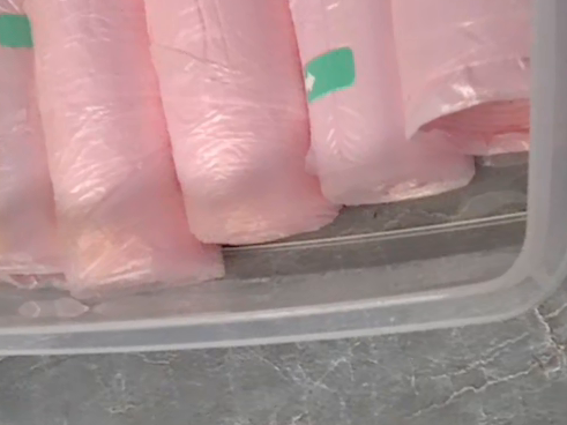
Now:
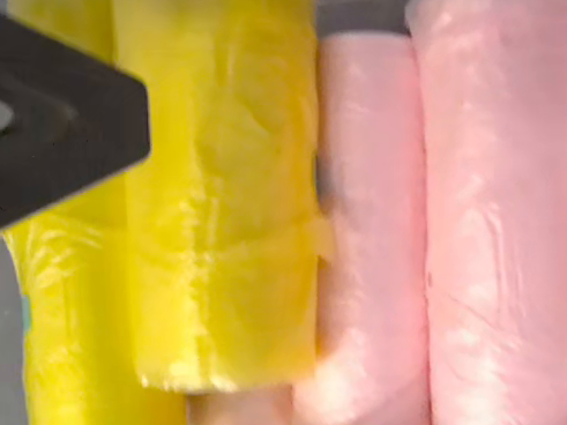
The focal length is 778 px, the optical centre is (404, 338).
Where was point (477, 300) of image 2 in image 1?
[187, 42]
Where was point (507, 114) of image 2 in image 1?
out of view
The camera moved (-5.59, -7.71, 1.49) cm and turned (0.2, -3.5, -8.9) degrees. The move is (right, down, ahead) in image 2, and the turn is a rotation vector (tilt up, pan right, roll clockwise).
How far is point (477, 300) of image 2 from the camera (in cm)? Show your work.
In image 1: (187, 42)
Lens distortion: small, but non-square pixels can throw off triangulation
Depth by eye ≈ 21.4 cm
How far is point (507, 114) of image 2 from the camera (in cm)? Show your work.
In image 1: out of view, so can't triangulate
Depth by eye ≈ 20.6 cm
